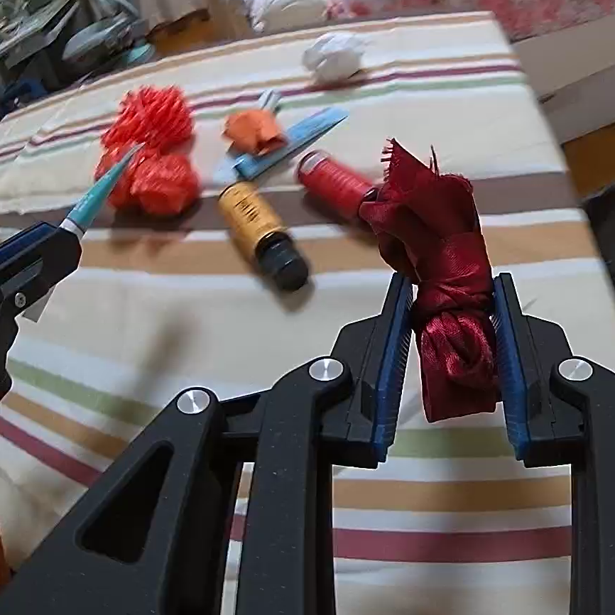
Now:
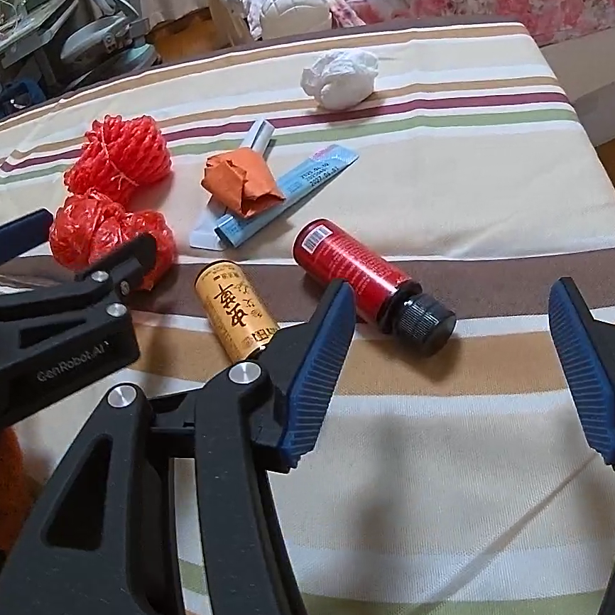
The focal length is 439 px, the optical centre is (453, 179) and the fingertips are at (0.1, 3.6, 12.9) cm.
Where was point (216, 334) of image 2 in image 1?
[234, 238]
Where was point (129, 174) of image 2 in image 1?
[161, 131]
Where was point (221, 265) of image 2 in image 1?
[240, 185]
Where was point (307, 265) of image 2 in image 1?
[307, 183]
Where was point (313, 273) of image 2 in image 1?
[311, 187]
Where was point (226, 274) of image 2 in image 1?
[244, 190]
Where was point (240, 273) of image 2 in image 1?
[255, 191]
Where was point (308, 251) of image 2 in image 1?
[307, 172]
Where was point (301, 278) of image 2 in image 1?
[303, 196]
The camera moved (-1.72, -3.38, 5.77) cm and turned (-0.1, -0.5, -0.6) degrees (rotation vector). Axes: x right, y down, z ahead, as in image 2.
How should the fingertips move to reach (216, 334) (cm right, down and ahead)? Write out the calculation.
In image 1: (234, 238)
Lens distortion: too large to triangulate
Depth by eye ≈ 15.6 cm
Right of the camera ≈ -9.9 cm
Down from the camera ≈ 6.5 cm
Offset = (right, down, depth) - fingertips = (-9.9, 6.5, 15.6) - (0.1, 3.6, 12.9) = (-10.0, 2.9, 2.7) cm
Between the fingers? no
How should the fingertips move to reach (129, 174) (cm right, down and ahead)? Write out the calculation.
In image 1: (161, 131)
Lens distortion: too large to triangulate
Depth by eye ≈ 20.5 cm
Right of the camera ≈ -18.9 cm
Down from the camera ≈ -0.3 cm
Offset = (right, down, depth) - fingertips = (-18.9, -0.3, 20.5) - (0.1, 3.6, 12.9) = (-19.0, -3.9, 7.6) cm
Between the fingers? no
